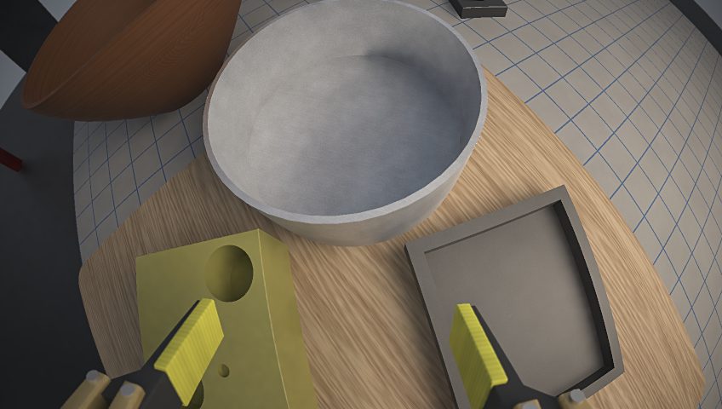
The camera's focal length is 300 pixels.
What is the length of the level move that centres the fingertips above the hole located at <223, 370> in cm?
7.3
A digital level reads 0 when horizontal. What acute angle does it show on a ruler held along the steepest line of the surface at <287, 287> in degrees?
90
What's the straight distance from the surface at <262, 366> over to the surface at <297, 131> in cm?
16.1
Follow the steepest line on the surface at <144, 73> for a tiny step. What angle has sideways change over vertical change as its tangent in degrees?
24
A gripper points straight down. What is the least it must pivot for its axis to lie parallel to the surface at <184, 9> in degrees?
15
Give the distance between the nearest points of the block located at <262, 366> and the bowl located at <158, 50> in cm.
10.8
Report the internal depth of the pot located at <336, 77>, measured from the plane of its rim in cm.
5.8
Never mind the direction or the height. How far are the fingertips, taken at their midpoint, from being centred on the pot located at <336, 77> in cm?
12.7
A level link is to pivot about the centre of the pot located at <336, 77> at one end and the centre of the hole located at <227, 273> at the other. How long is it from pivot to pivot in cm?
12.1
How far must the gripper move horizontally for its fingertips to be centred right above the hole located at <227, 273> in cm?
6.8
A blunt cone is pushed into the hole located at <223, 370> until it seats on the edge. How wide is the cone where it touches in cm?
0.8
